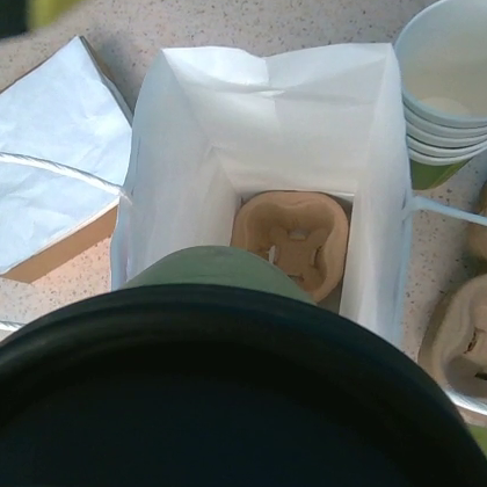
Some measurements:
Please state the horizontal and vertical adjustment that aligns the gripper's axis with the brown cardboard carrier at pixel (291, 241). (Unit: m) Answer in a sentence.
To center the brown cardboard carrier at pixel (291, 241) on the tool axis, the gripper moves 0.104 metres to the right and 0.104 metres down.
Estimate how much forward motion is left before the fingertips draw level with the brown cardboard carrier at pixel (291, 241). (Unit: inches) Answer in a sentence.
Measured along the approach axis, the fingertips are short of the brown cardboard carrier at pixel (291, 241) by 13.5 inches.
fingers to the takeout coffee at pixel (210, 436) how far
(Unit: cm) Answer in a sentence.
The distance separating the takeout coffee at pixel (210, 436) from the fingertips is 4.2 centimetres.
